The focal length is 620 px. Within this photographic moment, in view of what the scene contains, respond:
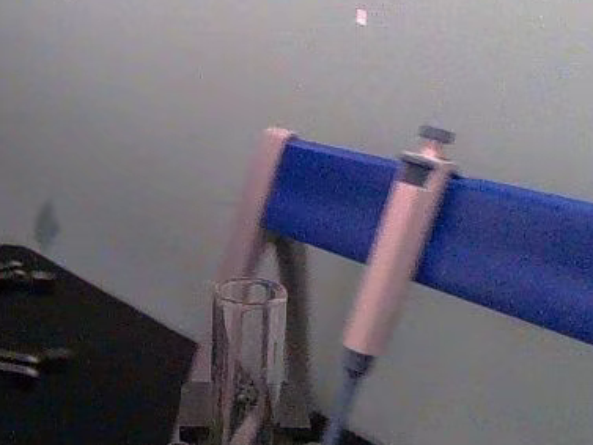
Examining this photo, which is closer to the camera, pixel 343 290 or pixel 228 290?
pixel 228 290

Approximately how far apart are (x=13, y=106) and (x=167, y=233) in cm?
37.1

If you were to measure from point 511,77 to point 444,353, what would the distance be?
21.9 centimetres

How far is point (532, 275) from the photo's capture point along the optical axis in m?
0.345

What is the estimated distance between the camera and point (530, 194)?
1.158ft

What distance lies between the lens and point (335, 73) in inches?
21.20

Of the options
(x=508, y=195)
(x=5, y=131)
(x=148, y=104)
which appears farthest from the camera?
(x=5, y=131)

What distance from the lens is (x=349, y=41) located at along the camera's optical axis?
0.526 metres

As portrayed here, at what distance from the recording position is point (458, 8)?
0.467m

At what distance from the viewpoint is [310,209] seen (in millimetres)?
427

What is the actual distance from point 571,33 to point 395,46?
127 millimetres

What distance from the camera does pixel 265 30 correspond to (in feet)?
1.894

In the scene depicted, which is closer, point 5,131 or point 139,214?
point 139,214

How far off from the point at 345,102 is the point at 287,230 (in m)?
0.156

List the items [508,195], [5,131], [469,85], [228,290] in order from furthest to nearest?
[5,131], [469,85], [508,195], [228,290]

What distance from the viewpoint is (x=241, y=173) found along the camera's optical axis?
24.58 inches

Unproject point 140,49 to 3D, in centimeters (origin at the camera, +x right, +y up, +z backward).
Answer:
(-17.8, 19.8, -68.7)

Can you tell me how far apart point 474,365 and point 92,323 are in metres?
0.426

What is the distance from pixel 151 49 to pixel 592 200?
0.465m

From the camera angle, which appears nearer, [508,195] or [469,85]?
[508,195]

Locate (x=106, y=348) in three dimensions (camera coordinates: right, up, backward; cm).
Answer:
(-20.6, -13.7, -65.4)

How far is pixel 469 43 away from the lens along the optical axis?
46.7cm

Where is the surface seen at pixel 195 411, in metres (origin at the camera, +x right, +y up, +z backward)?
(-0.024, -0.045, -0.146)
